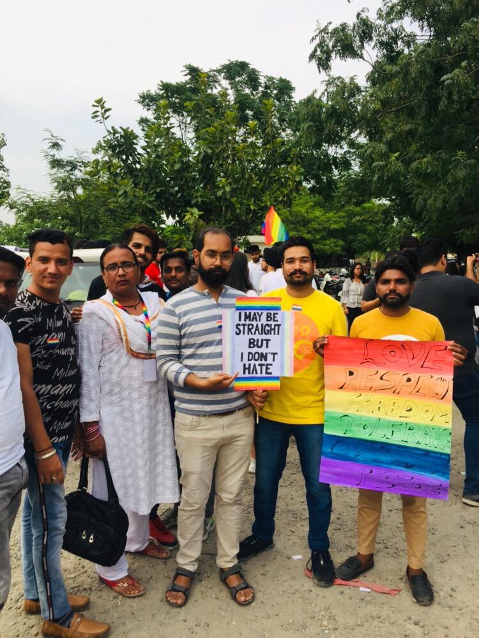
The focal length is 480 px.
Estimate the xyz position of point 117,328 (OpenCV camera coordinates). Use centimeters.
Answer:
(-74, 6, 294)

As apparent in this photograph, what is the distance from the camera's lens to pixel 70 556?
3.50m

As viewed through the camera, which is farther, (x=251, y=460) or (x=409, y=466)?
(x=251, y=460)

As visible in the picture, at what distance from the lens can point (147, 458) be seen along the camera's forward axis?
10.1 feet

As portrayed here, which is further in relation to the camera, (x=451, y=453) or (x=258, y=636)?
(x=451, y=453)

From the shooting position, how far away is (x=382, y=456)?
298cm

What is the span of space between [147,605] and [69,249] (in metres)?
2.20

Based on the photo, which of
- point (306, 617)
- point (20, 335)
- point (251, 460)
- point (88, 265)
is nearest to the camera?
point (20, 335)

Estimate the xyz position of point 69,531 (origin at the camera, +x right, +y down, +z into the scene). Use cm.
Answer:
(-98, 122, 276)

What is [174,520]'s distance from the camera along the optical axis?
3.94 m

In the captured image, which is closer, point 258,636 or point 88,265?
point 258,636

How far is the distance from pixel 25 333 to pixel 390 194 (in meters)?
14.6

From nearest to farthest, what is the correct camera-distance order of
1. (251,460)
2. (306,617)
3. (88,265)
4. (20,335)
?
(20,335) < (306,617) < (251,460) < (88,265)

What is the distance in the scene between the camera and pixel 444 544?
355 centimetres

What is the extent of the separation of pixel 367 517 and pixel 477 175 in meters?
10.6

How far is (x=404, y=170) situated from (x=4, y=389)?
13.0m

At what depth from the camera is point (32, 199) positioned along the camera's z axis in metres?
16.3

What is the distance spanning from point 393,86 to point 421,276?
10.3 metres

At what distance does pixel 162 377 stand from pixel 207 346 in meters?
0.43

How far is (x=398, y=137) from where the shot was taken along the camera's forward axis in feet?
43.8

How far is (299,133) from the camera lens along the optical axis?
15.9 m

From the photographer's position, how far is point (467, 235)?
629 inches

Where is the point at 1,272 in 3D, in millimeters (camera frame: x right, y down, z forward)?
(-1084, -211, 2193)
